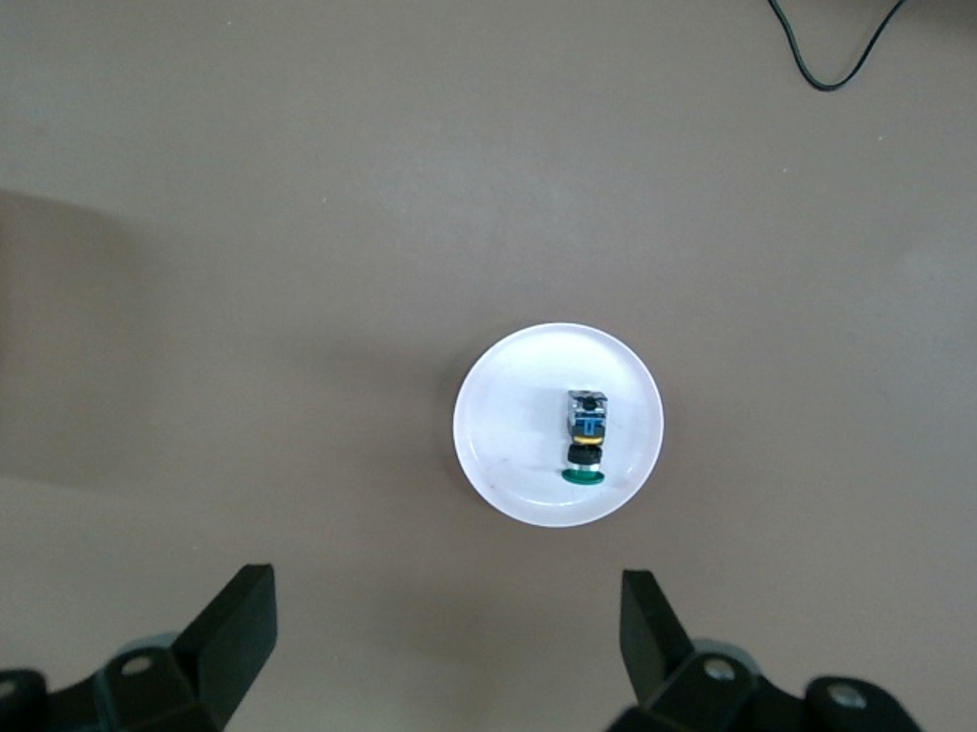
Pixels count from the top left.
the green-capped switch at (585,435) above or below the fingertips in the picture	above
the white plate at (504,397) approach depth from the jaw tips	37.1 centimeters
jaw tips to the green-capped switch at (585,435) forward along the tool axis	33.9 centimeters
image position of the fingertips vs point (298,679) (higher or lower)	higher
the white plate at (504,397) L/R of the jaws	right
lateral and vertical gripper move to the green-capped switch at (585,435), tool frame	right 9.3 centimeters, down 3.7 centimeters
